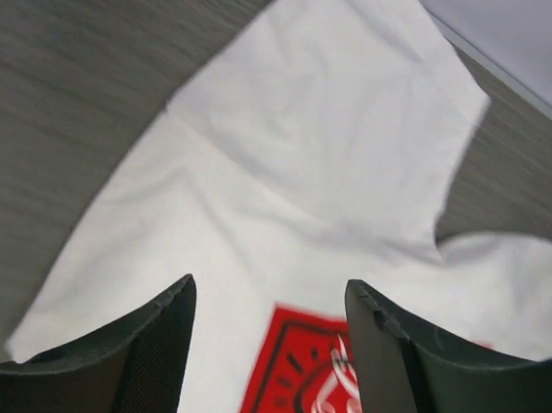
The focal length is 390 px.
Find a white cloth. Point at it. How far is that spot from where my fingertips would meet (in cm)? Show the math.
Where the fingertips would meet: at (273, 283), depth: about 14.9 cm
White cloth: at (291, 176), depth: about 28.3 cm
Forward = object depth - fingertip depth = 28.3 - 14.9 = 13.4 cm
Right of the fingertips: about 1.0 cm
Down from the fingertips: about -6.3 cm
Straight-line distance = sqrt(forward^2 + right^2 + down^2) = sqrt(13.4^2 + 1.0^2 + (-6.3)^2) = 14.8 cm
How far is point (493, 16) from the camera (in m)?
0.267
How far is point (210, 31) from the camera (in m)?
0.244
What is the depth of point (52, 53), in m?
0.222
